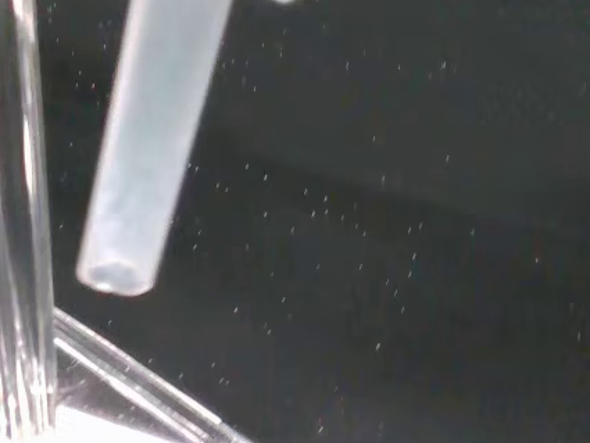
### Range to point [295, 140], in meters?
0.399 meters

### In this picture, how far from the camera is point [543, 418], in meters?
0.279 meters

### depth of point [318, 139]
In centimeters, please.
40.1 centimeters

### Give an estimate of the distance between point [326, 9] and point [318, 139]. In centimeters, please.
16.0 centimeters

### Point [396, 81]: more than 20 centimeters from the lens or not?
yes

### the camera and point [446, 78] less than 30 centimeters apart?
no

